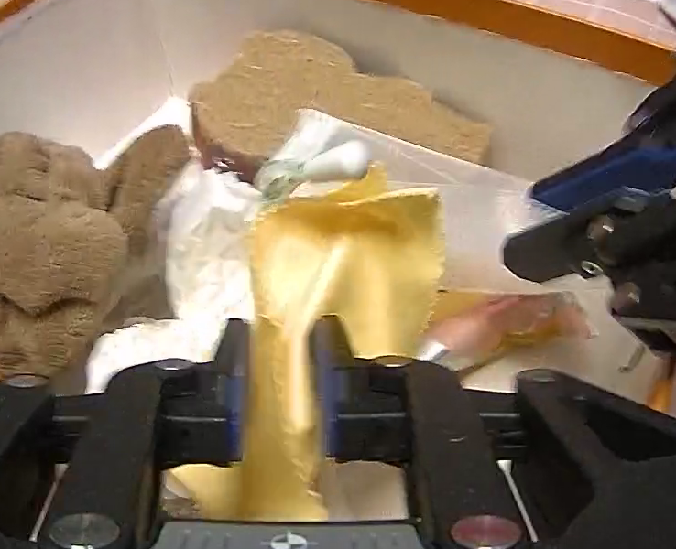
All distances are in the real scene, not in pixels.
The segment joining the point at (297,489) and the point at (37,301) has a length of 3.7 in.
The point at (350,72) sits 11.3 in from the camera.
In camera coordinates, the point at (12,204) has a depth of 7.8 in.
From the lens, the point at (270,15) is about 12.0 in away.
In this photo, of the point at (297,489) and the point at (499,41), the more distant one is the point at (499,41).
